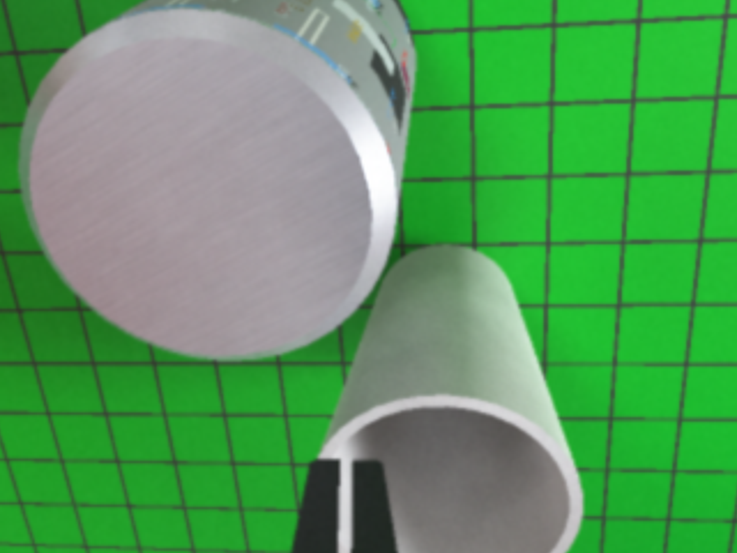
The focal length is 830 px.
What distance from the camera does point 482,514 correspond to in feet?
0.79

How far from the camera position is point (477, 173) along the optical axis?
0.26 metres

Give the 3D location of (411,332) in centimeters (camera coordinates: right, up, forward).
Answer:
(1.1, -1.5, 22.4)

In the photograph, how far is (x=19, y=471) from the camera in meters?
0.35

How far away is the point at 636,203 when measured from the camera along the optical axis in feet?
0.87

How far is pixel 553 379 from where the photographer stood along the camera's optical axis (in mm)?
301

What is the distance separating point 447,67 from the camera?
248 millimetres

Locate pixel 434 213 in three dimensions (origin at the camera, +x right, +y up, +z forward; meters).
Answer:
(0.022, 0.021, 0.273)

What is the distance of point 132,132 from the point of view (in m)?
0.15

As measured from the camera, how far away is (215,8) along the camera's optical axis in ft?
0.47
